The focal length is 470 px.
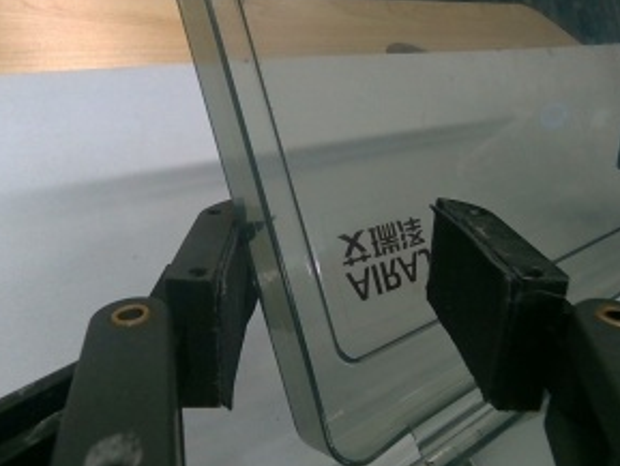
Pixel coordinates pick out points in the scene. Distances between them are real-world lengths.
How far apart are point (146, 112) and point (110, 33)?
9.1 centimetres

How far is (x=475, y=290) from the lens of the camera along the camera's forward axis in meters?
0.087

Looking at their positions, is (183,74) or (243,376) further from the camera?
(183,74)

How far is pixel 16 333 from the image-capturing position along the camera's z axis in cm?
11.1

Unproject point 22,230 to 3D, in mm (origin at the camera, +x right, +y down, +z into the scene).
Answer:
(-81, -1, 128)

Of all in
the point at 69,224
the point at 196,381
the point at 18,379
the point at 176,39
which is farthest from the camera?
the point at 176,39

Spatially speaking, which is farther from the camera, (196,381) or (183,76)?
(183,76)

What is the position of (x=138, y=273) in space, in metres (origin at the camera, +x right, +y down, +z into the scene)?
(-0.049, 0.012, 0.132)

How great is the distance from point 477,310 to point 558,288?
0.016 meters

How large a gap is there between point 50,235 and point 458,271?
110mm

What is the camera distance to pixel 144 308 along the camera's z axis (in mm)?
71

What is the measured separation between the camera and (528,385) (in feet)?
0.262

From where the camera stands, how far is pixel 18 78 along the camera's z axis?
0.537 ft

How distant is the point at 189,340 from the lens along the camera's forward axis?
0.243 feet

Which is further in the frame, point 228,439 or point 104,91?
point 104,91

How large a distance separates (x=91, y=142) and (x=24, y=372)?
81mm

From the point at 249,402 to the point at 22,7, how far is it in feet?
0.741

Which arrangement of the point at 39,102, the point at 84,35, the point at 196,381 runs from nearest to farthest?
1. the point at 196,381
2. the point at 39,102
3. the point at 84,35

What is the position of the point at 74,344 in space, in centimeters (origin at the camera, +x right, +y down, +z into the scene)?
(-5.9, 2.8, 11.4)

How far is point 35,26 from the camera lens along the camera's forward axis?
0.715 ft

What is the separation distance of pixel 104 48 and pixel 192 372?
206 millimetres

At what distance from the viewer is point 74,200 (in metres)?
0.140

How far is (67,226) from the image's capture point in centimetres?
13.4
